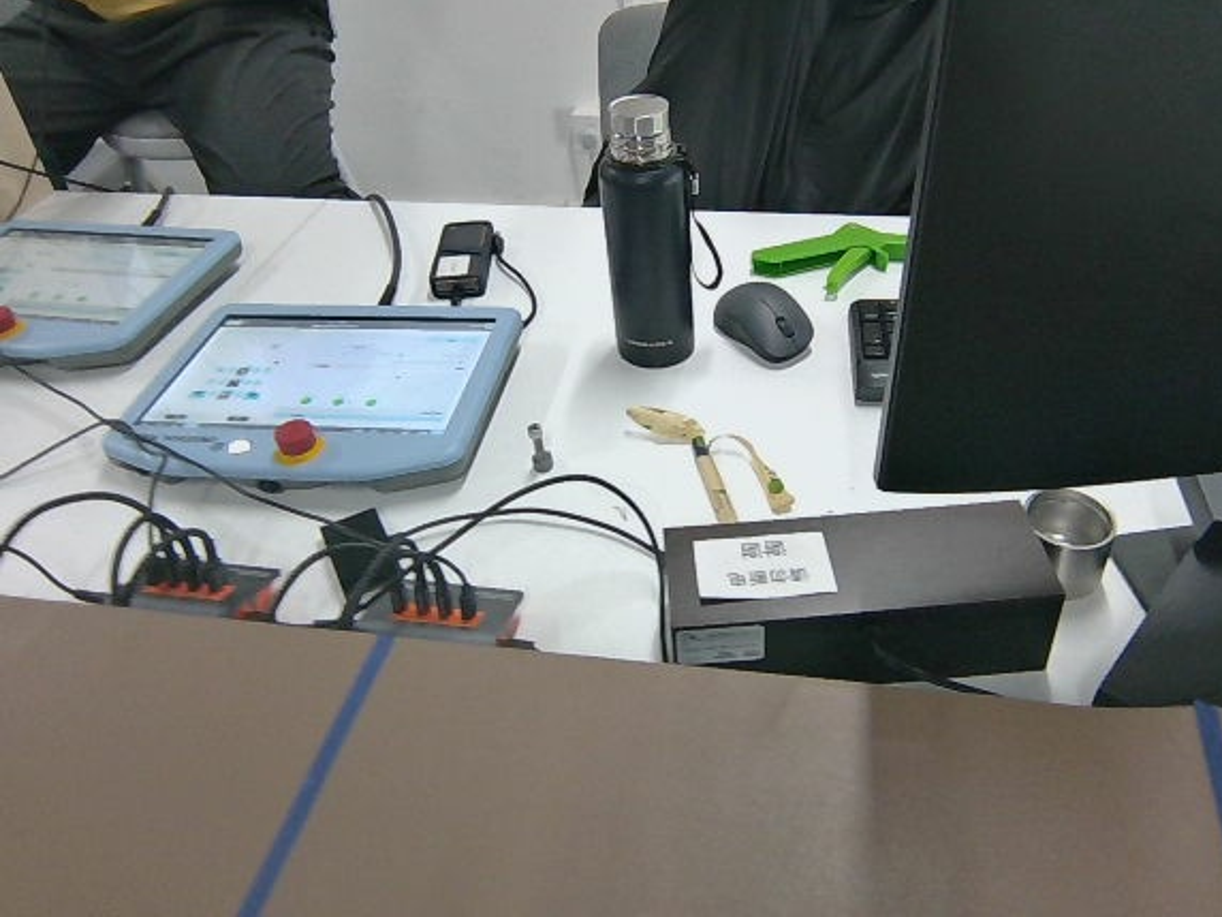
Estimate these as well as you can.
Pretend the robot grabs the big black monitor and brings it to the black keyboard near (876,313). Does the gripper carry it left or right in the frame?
left
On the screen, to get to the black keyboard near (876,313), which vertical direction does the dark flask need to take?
down
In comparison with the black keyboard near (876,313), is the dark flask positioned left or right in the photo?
left
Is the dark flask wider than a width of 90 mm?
no
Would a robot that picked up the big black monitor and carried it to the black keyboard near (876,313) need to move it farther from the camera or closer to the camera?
farther
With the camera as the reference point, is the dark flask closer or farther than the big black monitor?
farther
